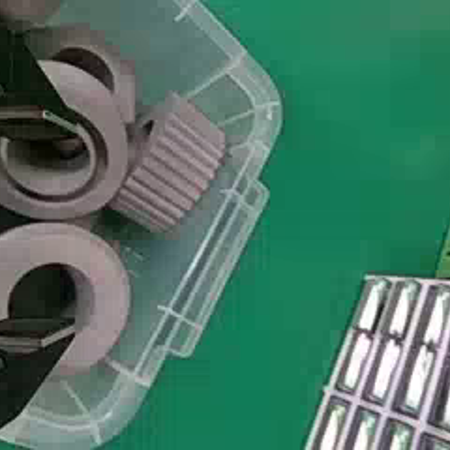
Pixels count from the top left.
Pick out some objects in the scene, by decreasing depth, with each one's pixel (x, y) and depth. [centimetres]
gray plastic ring: [83, 47], 30.2 cm
gray plastic ring: [177, 152], 29.1 cm

